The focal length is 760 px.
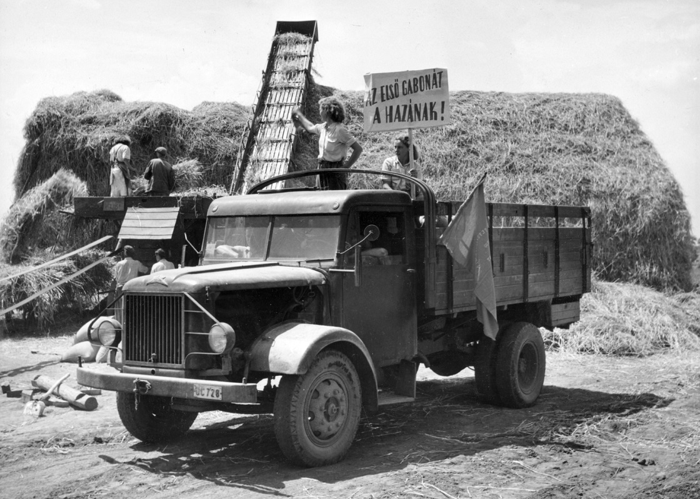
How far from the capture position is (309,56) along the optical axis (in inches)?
656

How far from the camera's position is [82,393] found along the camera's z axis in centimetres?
844

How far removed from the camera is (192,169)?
14672mm

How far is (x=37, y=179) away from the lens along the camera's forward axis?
15.4 m

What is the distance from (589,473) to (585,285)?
4291 mm

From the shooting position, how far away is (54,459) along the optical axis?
6258 millimetres

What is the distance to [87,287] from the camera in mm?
13922

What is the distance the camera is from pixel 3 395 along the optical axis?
904 centimetres

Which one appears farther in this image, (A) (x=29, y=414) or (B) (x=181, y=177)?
(B) (x=181, y=177)

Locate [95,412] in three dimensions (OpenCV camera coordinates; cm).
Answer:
(-273, 175, 818)

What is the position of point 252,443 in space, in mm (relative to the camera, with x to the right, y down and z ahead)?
(-862, 1721, 6766)

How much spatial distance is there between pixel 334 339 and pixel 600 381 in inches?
216

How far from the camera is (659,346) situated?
40.5ft

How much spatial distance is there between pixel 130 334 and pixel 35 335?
27.0 feet

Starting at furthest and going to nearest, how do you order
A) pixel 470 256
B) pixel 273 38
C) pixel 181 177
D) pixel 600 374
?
pixel 273 38 → pixel 181 177 → pixel 600 374 → pixel 470 256

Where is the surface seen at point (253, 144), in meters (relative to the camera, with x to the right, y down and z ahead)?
(-1.90, -2.07, 15.01)

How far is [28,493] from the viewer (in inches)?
211

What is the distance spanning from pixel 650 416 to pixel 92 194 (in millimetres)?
11093

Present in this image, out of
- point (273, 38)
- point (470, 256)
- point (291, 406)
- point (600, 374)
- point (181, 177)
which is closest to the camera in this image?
point (291, 406)

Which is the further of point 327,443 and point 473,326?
point 473,326

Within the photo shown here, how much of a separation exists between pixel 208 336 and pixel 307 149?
9.74 metres

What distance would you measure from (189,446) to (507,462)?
8.90 feet

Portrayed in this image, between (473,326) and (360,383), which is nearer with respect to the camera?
(360,383)
